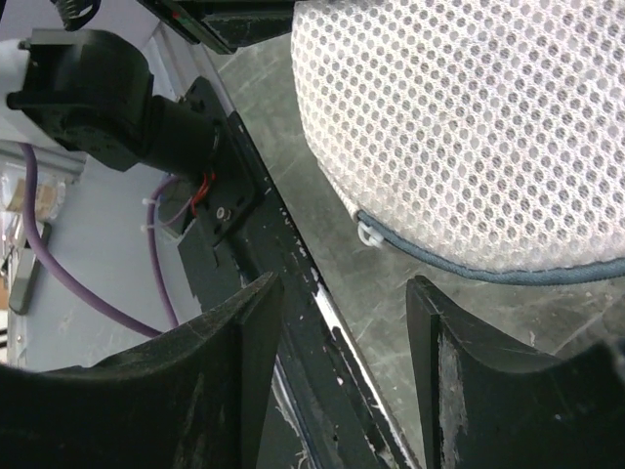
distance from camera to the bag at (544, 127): 9.9 cm.
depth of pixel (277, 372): 30.0 cm.
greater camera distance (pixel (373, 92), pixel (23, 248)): Pixel (23, 248).
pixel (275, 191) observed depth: 35.1 cm.
